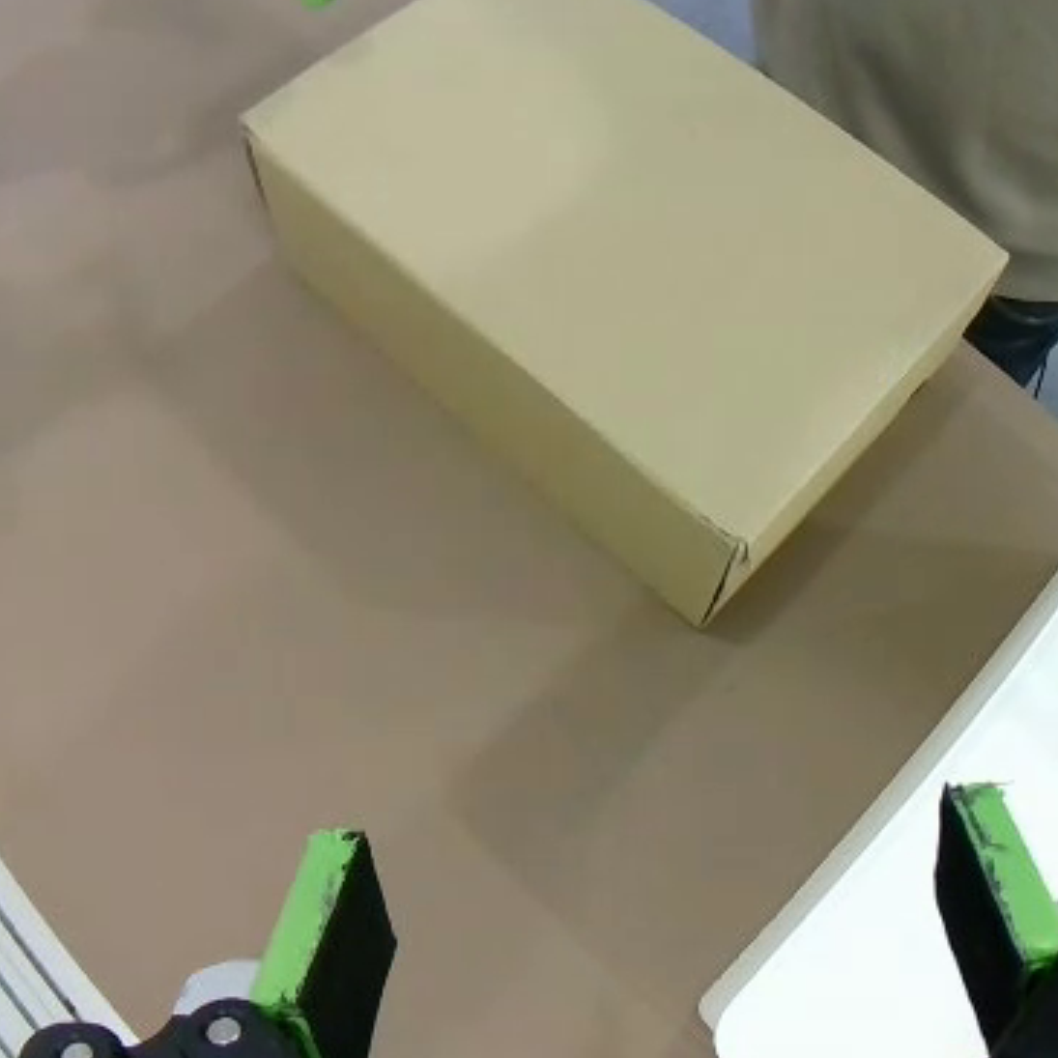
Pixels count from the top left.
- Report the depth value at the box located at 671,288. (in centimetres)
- Roughly 46.2 centimetres from the viewpoint.
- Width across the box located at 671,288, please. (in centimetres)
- About 23.6 centimetres.
